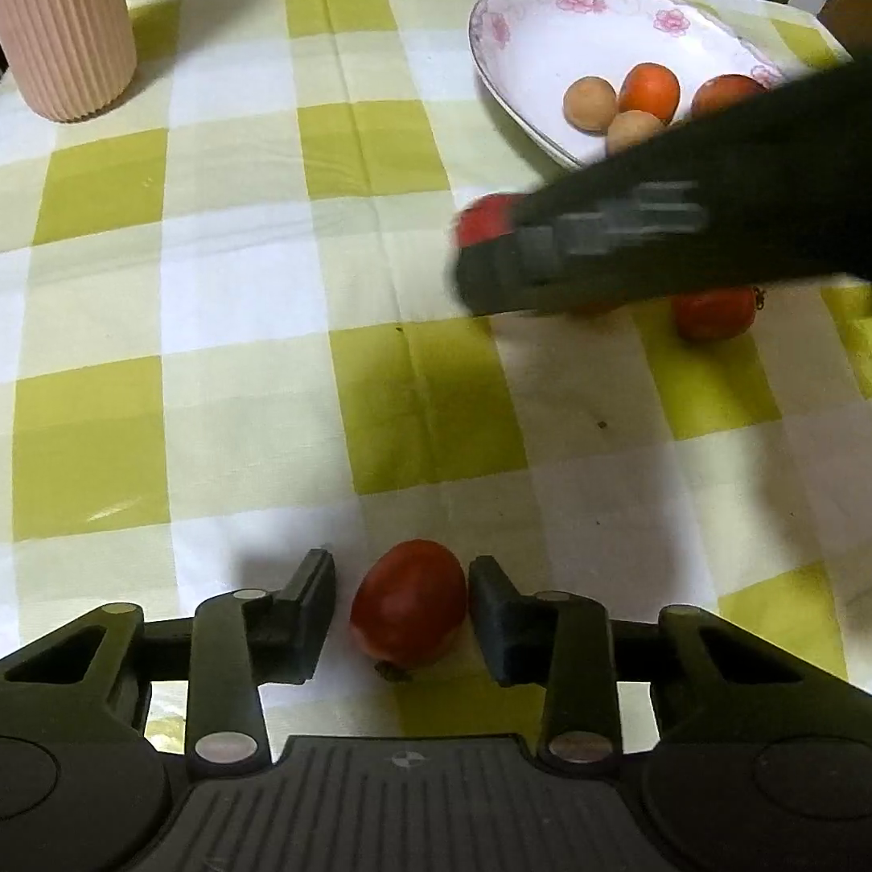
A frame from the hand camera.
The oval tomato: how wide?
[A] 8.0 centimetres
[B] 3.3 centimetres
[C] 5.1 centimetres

B

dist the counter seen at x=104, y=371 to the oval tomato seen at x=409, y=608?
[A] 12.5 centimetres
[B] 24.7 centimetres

A

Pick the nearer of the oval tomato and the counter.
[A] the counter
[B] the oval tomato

B

